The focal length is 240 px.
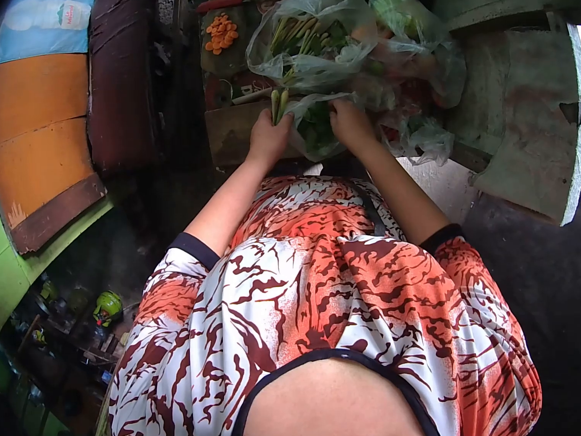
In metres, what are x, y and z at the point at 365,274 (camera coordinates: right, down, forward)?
(0.065, 0.049, 0.194)

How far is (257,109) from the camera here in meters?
0.521

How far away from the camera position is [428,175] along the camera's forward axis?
1279mm

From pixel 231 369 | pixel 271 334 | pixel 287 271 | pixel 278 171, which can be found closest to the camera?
pixel 231 369

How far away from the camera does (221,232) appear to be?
35.2 cm

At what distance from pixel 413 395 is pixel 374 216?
0.238 m

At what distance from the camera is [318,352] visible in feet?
0.511

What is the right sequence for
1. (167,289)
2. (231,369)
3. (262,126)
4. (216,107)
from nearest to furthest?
1. (231,369)
2. (167,289)
3. (262,126)
4. (216,107)

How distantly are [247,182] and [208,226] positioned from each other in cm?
9.5

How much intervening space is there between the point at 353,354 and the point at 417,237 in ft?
0.816

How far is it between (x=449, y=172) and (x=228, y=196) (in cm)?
141.6

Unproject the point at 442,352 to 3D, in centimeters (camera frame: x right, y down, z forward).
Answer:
(11.6, 10.6, 13.3)

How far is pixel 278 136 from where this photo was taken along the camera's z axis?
1.272ft

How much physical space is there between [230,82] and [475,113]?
596mm

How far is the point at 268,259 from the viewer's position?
7.99 inches

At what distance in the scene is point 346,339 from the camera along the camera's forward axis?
0.161 metres

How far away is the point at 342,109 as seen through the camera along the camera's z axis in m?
0.411

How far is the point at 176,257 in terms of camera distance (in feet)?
1.050

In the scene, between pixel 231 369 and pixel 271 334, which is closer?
pixel 231 369

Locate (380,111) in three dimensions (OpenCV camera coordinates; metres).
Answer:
(0.212, -0.257, 0.495)

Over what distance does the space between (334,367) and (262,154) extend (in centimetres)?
33.0

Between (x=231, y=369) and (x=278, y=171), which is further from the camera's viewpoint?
(x=278, y=171)

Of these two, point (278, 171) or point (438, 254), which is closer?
point (438, 254)
